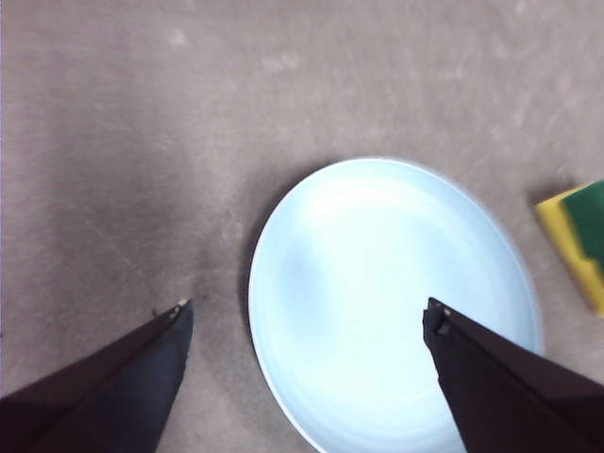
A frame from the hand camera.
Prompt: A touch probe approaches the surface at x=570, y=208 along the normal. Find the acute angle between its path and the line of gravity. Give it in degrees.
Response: 63

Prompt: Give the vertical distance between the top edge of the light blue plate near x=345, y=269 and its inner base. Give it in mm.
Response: 16

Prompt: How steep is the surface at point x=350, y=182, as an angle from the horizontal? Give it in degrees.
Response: 37

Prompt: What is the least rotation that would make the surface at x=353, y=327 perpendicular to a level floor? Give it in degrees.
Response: 89

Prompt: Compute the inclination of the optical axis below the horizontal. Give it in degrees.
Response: 62

